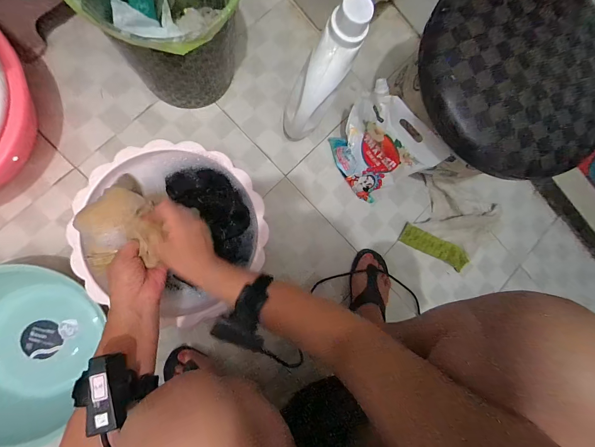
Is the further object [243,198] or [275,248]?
[275,248]

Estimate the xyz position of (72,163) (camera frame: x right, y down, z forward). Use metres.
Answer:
(-0.452, -0.120, 0.581)

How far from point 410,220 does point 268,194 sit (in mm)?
346

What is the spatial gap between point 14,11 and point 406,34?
79.9 centimetres

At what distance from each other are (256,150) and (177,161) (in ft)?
0.615

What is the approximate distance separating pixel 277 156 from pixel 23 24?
515mm

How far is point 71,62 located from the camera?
0.587 meters

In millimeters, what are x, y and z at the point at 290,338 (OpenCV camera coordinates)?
(-9, 155, 391)

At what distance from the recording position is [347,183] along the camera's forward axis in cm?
67.7

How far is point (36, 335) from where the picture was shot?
0.552m

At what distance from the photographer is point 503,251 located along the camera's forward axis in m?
0.748

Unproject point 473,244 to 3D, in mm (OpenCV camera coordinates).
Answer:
(450, 54, 743)

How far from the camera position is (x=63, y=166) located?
1.891 feet

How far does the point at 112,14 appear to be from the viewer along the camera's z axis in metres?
0.471

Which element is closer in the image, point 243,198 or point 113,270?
point 113,270

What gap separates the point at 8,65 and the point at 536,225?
119.9cm

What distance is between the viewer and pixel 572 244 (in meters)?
0.789

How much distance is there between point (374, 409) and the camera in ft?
1.105

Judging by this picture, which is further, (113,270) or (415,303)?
(415,303)

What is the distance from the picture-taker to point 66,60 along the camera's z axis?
58.5 centimetres

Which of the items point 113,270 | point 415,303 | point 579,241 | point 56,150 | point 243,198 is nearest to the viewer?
point 113,270

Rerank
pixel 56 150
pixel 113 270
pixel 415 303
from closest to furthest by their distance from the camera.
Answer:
pixel 113 270
pixel 56 150
pixel 415 303

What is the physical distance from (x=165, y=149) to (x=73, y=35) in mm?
330
